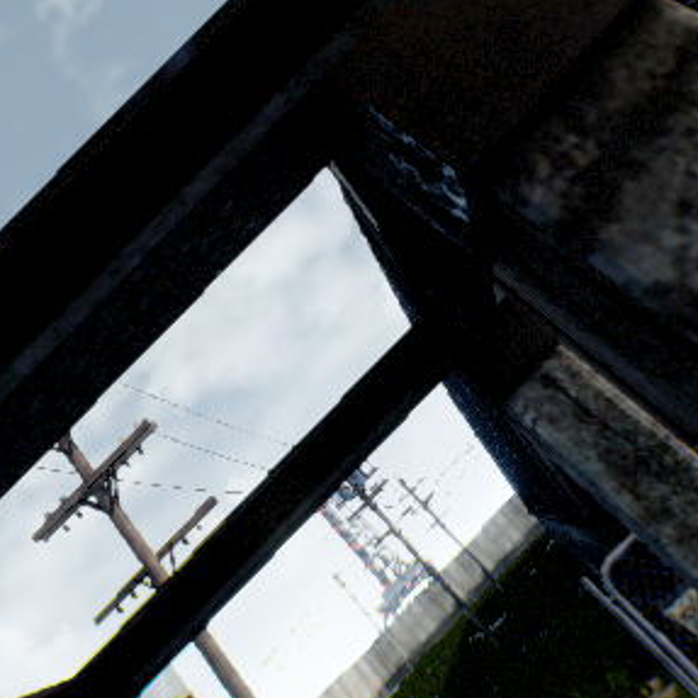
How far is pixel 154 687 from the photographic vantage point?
57.2m

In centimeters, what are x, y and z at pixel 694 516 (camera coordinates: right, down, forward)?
(104, 47, 285)

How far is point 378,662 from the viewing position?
258ft

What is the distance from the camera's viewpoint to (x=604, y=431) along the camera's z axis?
293 cm

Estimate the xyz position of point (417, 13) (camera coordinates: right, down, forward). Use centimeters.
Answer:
(8, -43, 95)

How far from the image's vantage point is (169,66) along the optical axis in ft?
3.27

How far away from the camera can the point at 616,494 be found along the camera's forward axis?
289cm

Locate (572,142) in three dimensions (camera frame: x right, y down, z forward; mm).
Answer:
(243, -240, 900)

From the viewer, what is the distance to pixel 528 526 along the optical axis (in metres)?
78.4

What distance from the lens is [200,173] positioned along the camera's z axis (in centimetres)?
96

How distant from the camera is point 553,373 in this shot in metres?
2.98

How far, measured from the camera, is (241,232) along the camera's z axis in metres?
1.10

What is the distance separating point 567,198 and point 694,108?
16 cm
